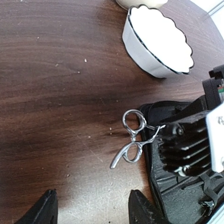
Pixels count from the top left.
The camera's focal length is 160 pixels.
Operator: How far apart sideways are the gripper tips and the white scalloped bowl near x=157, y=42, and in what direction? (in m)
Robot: 0.094 meters right or so.
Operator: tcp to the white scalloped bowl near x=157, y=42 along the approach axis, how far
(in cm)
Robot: I'd say 16.5 centimeters.
